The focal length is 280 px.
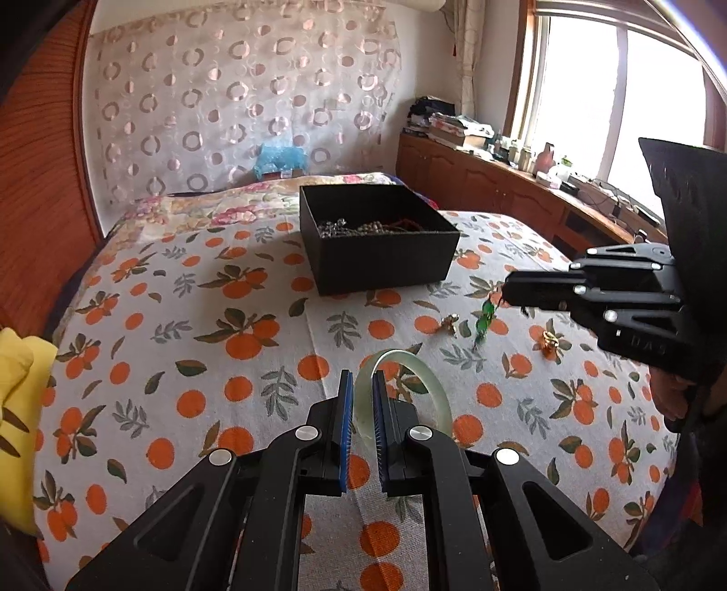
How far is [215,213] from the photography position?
3.286 feet

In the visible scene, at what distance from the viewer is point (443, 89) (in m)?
1.724

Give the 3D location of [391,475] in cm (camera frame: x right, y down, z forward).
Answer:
(0.8, 4.4, 6.5)

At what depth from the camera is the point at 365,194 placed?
30.4 centimetres

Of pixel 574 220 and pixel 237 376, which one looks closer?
pixel 237 376

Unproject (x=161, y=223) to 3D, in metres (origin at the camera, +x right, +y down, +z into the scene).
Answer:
(-0.834, -0.355, 0.897)

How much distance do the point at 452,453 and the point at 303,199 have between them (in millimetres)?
255

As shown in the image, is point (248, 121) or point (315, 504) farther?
point (248, 121)

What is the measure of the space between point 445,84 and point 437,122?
2.052ft

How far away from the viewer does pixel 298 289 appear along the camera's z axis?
0.237m

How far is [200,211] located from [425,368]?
3.997ft

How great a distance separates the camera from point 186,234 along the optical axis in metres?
0.292

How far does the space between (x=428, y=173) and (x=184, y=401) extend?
2.064 m

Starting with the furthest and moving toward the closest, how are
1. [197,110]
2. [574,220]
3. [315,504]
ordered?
[197,110] → [574,220] → [315,504]

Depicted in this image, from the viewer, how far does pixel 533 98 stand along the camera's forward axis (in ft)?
4.163

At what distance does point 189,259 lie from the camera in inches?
10.10

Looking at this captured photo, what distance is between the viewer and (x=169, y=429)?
0.427 feet
